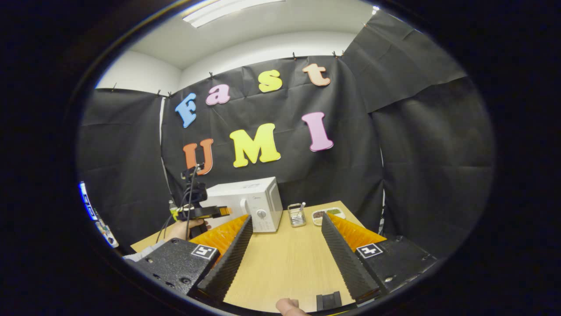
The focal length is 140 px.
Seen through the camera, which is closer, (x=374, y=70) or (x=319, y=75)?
(x=374, y=70)

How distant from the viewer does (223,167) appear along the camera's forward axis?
1.01 m

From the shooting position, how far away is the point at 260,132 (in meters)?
0.99

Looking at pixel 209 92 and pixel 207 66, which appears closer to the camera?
pixel 209 92

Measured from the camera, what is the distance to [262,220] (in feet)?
1.91

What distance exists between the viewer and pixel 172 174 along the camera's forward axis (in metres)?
0.97

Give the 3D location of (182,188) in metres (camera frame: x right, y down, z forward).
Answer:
(-0.851, 0.261, 0.974)

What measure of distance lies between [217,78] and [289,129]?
0.93m

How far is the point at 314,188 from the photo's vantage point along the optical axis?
0.94 metres

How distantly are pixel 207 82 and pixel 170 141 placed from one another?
0.73 meters

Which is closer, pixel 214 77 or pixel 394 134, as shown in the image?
pixel 394 134

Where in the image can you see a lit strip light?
(228, 5)

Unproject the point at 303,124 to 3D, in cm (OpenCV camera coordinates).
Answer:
(14.9, -28.8, 95.0)

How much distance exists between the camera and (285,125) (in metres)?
0.97

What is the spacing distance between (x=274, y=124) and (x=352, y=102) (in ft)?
2.07

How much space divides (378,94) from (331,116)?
392 millimetres

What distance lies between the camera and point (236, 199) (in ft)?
1.95

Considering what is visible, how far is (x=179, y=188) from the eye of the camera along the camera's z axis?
974mm
